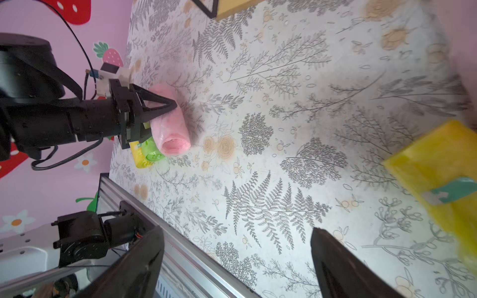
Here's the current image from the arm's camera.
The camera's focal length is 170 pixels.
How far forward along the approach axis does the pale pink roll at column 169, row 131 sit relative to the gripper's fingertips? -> 207 millimetres
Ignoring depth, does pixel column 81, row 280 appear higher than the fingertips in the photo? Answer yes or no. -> No
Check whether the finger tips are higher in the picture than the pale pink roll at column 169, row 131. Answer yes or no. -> No
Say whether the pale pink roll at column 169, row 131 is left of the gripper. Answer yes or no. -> Yes
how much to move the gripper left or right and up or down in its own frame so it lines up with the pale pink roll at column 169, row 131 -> 116 millimetres to the left and 22 millimetres down
